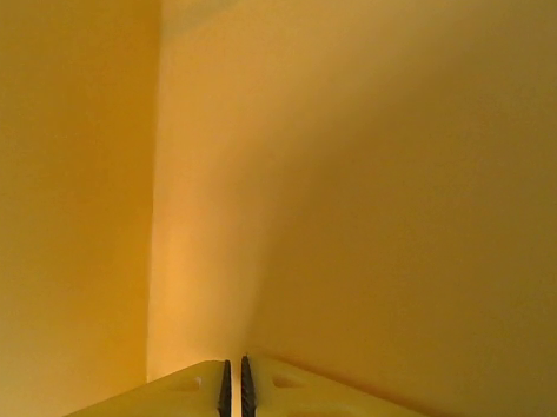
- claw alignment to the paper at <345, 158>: 1.7 cm to the right, then 4.7 cm up
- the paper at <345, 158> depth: 7.4 cm
